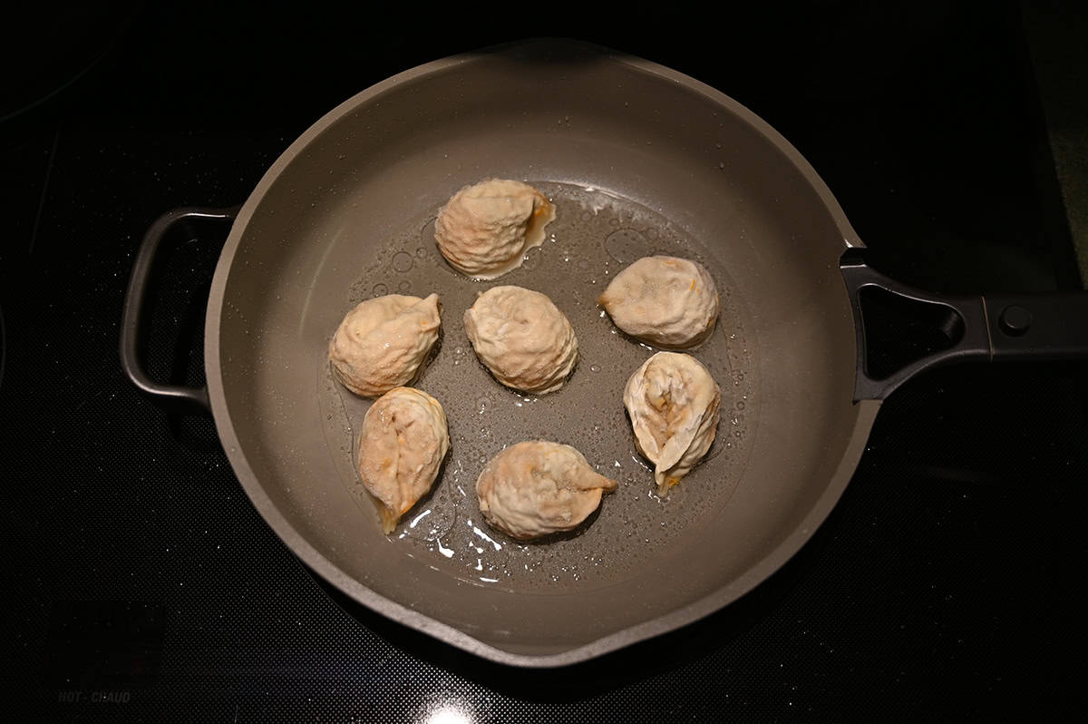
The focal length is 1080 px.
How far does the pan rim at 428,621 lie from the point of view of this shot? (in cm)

~40.1 centimetres

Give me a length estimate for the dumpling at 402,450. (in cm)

~6.2 centimetres

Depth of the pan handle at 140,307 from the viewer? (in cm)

~45.1 centimetres

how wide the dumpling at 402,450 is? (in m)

~0.036 metres

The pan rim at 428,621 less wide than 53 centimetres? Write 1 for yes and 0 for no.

1

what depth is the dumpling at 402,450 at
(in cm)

~45.7 centimetres

